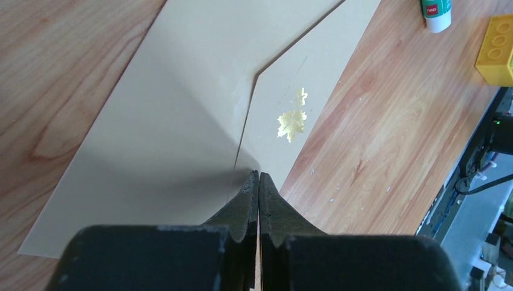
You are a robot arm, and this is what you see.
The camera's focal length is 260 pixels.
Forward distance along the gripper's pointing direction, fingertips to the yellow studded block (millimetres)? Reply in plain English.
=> The axial distance from the jaws to the yellow studded block is 212 mm.
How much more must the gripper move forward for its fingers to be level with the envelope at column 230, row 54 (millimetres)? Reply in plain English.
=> The along-axis distance from the fingertips to the envelope works out to 34 mm.
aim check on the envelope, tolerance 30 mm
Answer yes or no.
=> No
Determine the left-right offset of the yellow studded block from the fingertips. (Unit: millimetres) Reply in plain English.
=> To be in line with the yellow studded block, the fingertips should slide 293 mm to the right.
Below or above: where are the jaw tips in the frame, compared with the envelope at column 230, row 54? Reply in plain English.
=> The jaw tips appear below the envelope at column 230, row 54 in the frame.
